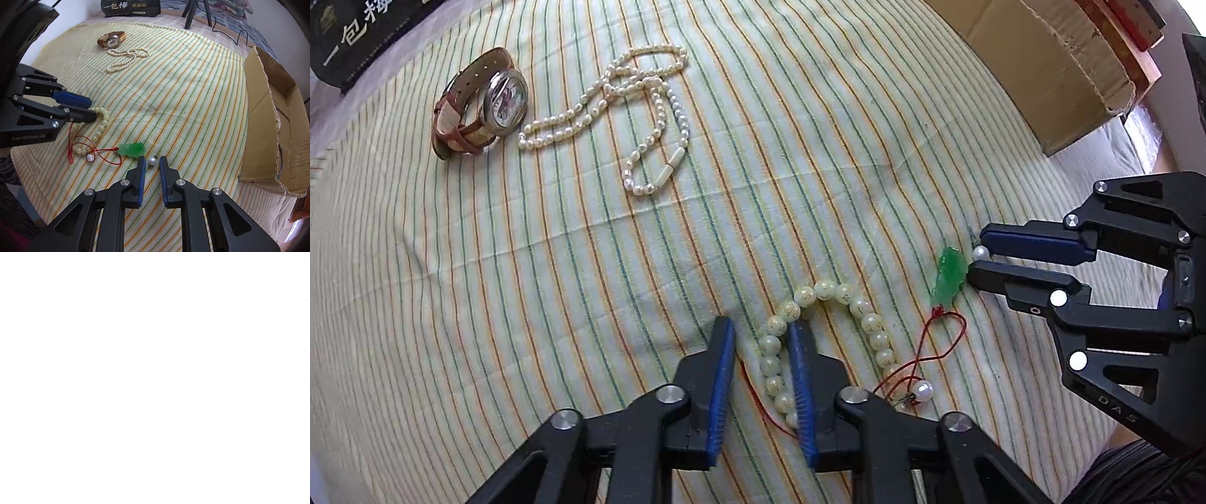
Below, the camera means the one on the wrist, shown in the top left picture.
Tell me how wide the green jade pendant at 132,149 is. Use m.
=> About 0.015 m
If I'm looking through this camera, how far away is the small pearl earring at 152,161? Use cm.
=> About 11.9 cm
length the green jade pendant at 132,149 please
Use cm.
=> About 3.1 cm
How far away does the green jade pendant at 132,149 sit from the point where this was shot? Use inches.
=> About 4.9 in
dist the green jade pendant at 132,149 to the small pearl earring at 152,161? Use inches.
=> About 0.9 in
